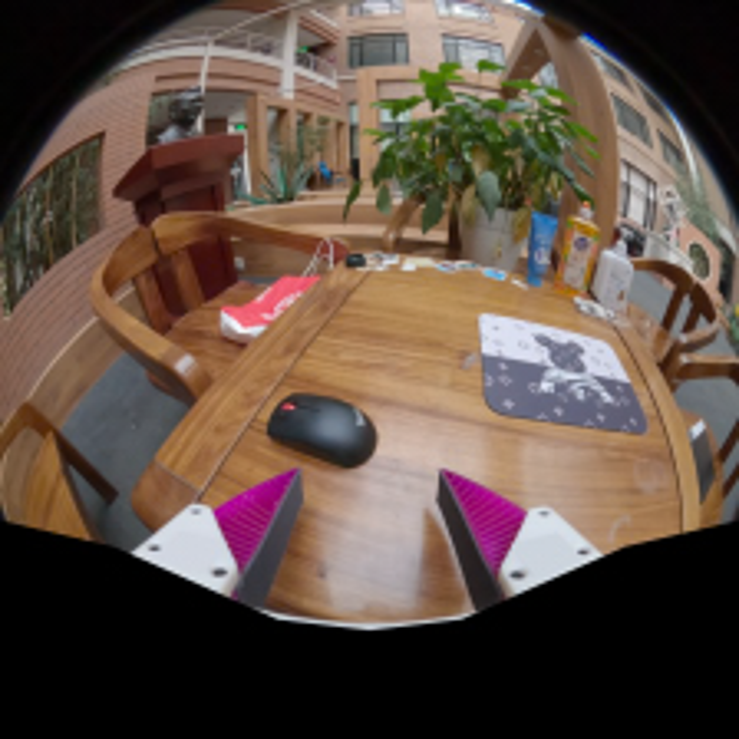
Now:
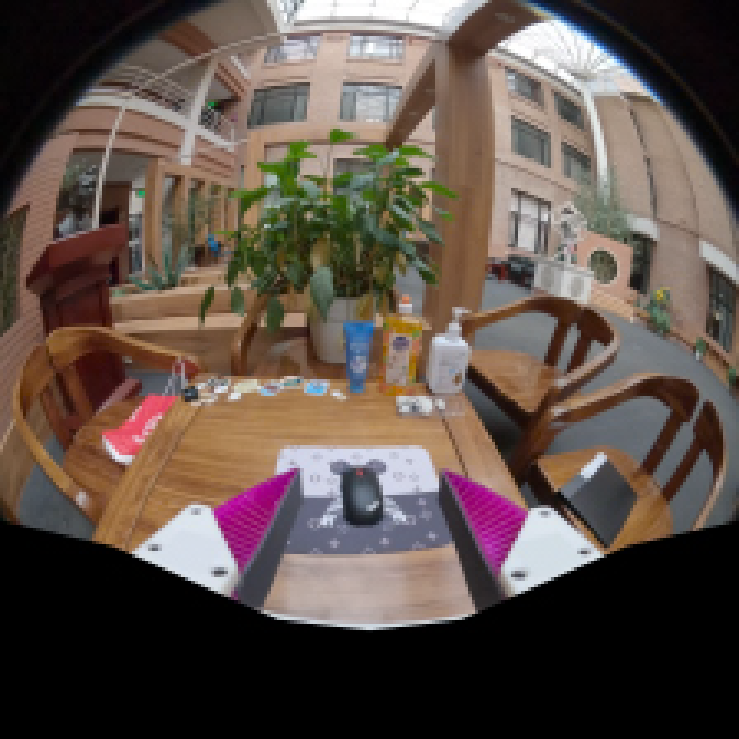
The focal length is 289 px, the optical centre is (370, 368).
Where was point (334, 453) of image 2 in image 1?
[534, 328]
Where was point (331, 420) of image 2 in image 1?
[520, 302]
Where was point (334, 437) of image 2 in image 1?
[529, 315]
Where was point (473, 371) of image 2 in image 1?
hidden
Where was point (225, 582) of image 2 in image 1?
on the gripper
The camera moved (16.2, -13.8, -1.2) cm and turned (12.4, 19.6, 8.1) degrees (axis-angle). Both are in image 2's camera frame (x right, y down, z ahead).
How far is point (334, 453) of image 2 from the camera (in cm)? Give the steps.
In image 1: (534, 328)
Lens distortion: too large to triangulate
Depth ≈ 47.1 cm
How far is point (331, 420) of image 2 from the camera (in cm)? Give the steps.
In image 1: (520, 302)
Lens distortion: too large to triangulate
Depth ≈ 55.6 cm
